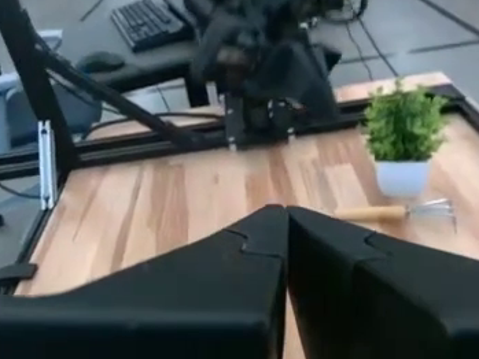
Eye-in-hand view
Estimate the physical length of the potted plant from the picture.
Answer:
Best guess, 15.5 cm.
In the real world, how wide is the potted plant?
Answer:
Around 9.4 cm, I'd say.
